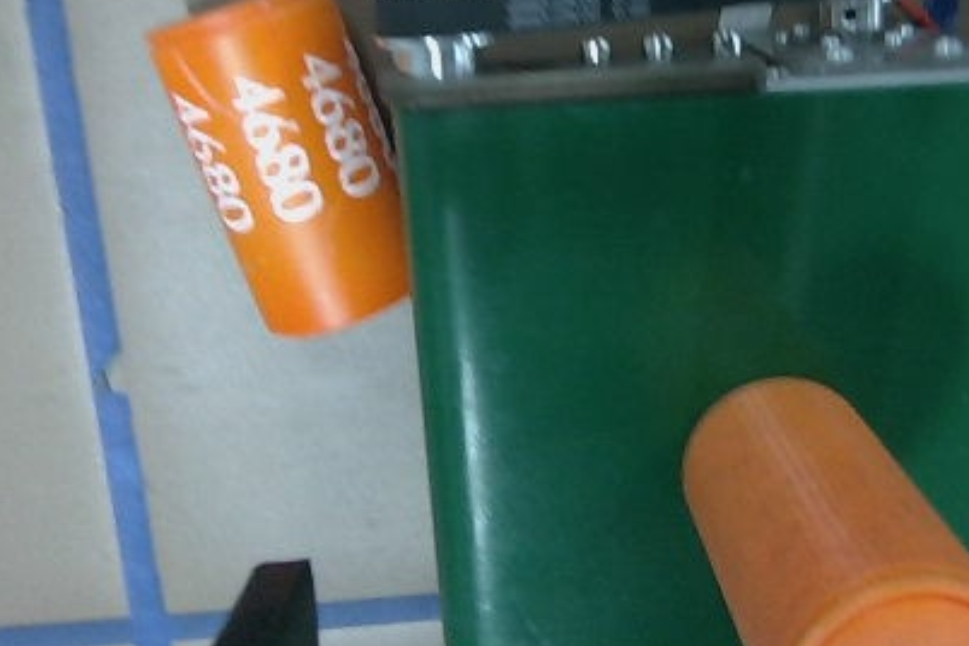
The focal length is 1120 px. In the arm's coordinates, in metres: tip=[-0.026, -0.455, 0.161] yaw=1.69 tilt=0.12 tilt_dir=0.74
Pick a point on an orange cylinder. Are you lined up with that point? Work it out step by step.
Orange cylinder: at (861, 608)
Spot straight below the gripper: (588, 347)
Error right in the image ≈ 0.041 m
Error up in the image ≈ -0.025 m
Image right, in the arm's axes = (cos(yaw), sin(yaw)) = (cos(1.69), sin(1.69)) = (-0.119, 0.993)
Image up, in the arm's axes = (-sin(yaw), cos(yaw)) = (-0.993, -0.119)
Move = error right × image right + error up × image up = 0.041 × (-0.119, 0.993) + (-0.025) × (-0.993, -0.119) = (0.020, 0.044) m
Goal = tip + move = (-0.026, -0.455) + (0.020, 0.044) = (-0.006, -0.411) m
Length of the move = √(0.020² + 0.044²) = 0.048 m
Lined up (within 0.02 m)? 0.048 ≥ 0.02, so no
